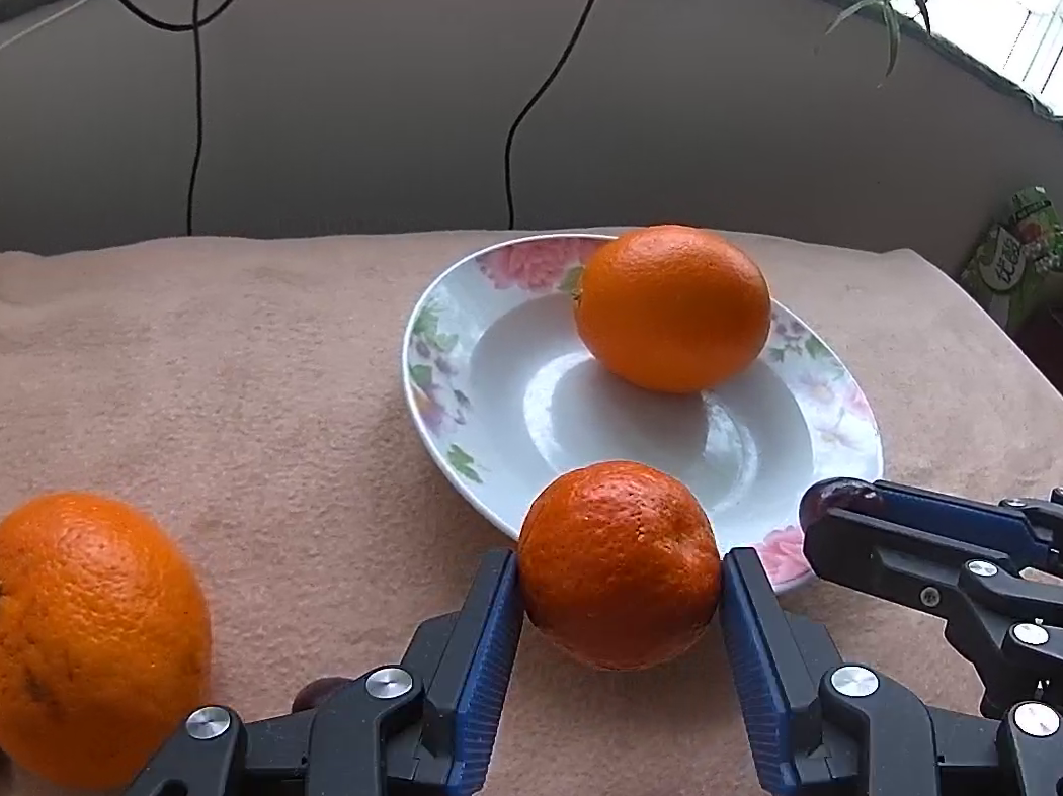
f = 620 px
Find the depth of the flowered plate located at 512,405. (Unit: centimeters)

That's 21.7 centimeters.

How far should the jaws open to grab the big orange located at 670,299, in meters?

Best guess: 0.072 meters.

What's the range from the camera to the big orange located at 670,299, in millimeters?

Around 210 millimeters.

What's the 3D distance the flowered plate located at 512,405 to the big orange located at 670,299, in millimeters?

Roughly 66 millimeters in a straight line.

